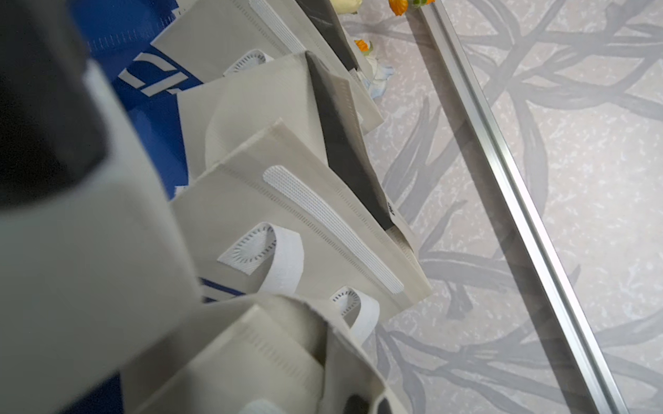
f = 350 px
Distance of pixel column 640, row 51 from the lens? Roughly 42.4 cm.
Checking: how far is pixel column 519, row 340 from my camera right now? Roughly 44.4 cm.
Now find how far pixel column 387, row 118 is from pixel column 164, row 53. Roughly 39.5 cm.
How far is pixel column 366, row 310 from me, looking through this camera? Roughly 24.4 cm.
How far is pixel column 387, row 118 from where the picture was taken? Roughly 54.7 cm.
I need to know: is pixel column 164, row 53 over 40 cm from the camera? No.
